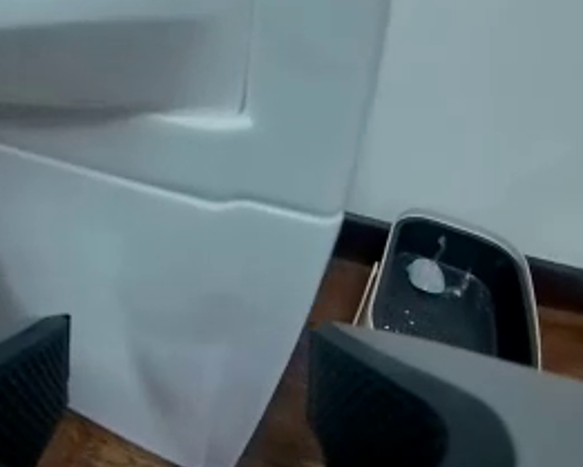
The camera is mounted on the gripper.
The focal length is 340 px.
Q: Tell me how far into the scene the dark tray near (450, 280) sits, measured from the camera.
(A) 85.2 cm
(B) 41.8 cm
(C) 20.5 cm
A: B
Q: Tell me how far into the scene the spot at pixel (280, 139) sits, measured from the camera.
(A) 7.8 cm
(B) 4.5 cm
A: A
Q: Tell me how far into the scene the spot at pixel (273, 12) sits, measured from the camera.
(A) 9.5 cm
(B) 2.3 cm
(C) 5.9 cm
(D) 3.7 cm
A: C
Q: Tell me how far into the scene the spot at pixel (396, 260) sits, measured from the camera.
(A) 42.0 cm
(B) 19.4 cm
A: A
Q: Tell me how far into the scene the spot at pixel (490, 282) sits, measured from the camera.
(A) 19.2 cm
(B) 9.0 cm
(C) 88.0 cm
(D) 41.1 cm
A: D
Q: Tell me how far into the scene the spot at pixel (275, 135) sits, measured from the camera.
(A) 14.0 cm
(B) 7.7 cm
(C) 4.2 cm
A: B
